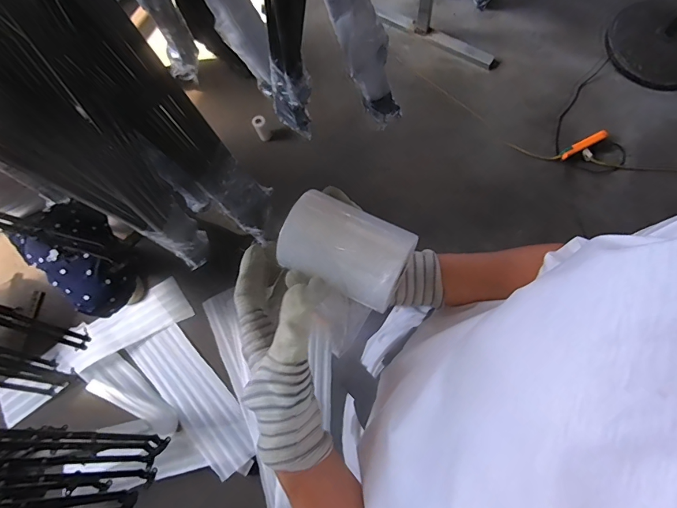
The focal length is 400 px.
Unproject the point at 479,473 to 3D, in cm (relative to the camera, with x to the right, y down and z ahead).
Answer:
(6.9, 10.6, 18.8)

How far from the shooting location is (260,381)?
0.29 metres

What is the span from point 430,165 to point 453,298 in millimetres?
1198

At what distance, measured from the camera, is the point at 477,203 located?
1440mm

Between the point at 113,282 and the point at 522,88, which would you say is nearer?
the point at 113,282

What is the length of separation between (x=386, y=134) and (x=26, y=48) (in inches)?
44.30

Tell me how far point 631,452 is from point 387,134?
4.688 feet

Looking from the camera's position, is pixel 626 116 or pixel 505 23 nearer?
pixel 626 116

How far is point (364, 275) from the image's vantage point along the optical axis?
0.32 meters

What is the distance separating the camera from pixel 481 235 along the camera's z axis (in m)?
1.40

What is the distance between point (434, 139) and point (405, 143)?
116 mm

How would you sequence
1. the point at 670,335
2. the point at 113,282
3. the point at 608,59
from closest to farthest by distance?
the point at 670,335 → the point at 113,282 → the point at 608,59

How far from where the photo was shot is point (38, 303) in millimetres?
1461

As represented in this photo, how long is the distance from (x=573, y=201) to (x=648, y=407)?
149.1 cm

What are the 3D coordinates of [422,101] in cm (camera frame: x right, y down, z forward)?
(32.1, -57.8, 149.5)

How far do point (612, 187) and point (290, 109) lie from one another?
1209 millimetres

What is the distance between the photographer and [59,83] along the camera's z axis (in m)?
0.54

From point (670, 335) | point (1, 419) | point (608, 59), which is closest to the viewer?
point (670, 335)

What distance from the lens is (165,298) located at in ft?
4.77

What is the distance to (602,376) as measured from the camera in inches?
5.96

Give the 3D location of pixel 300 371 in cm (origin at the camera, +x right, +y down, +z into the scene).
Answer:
(-2.6, 8.3, 28.6)

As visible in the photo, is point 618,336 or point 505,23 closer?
point 618,336

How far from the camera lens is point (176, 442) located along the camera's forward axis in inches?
50.69
